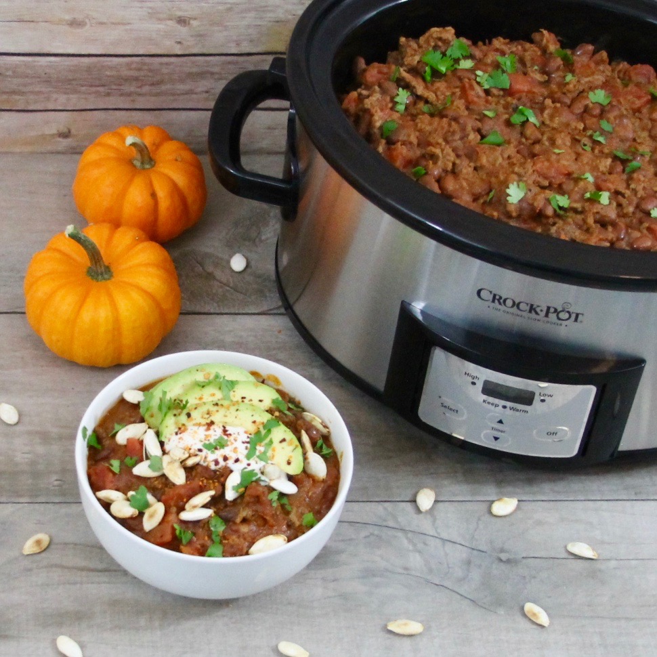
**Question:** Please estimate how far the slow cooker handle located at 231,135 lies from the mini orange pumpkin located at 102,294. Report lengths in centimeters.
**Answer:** 12.3

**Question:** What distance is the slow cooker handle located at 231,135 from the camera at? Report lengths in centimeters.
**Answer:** 82.4

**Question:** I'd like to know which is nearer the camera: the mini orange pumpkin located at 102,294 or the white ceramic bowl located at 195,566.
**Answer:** white ceramic bowl

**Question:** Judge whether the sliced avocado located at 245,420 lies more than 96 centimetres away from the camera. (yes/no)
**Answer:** No

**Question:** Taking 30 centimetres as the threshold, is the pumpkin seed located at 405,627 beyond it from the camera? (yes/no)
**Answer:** Yes

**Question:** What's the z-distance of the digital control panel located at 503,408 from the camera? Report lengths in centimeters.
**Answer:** 75.5

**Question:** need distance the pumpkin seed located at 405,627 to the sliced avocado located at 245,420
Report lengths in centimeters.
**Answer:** 14.0

